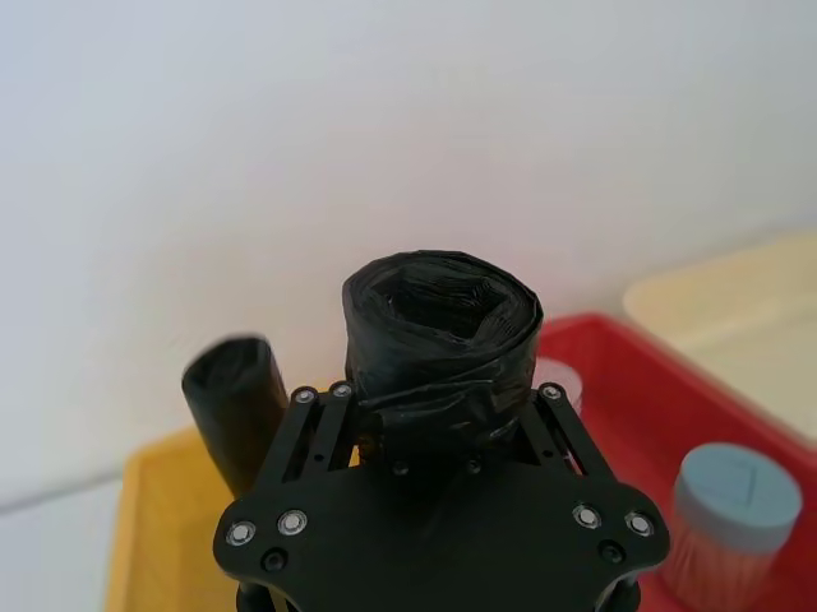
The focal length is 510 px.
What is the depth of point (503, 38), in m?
0.347
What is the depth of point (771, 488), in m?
0.242
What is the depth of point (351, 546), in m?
0.100
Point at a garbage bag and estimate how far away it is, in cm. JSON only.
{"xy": [410, 372], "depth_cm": 11.9}
